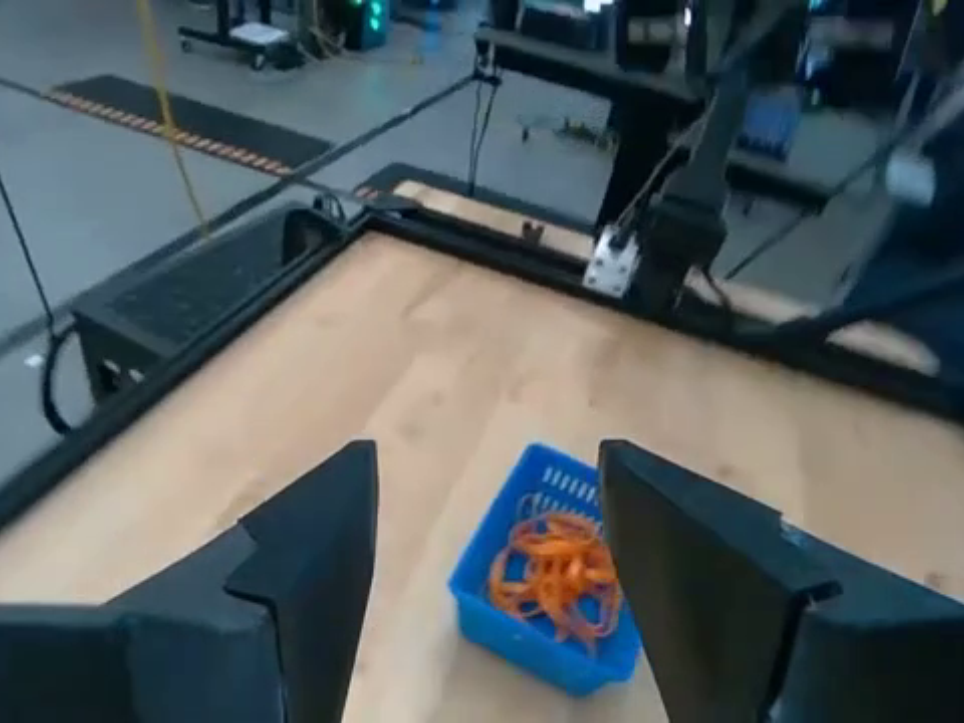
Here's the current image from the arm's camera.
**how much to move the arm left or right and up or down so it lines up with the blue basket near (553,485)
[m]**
0.08 m to the right, 0.20 m down.

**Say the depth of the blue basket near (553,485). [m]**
About 0.50 m.

